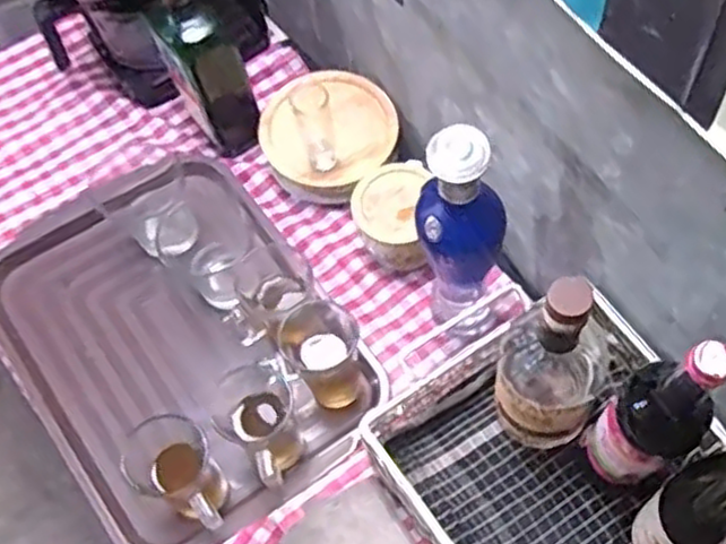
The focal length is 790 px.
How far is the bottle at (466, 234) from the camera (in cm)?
74.6
